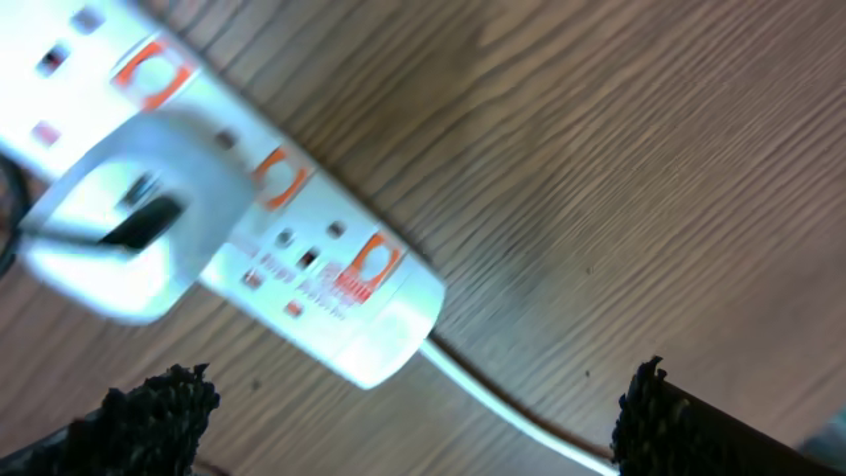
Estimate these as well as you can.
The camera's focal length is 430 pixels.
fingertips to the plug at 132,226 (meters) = 0.10
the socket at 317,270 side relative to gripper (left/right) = left
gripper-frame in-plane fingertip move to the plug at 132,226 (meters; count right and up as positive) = -0.09, 0.02
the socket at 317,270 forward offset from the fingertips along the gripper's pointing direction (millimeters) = 88
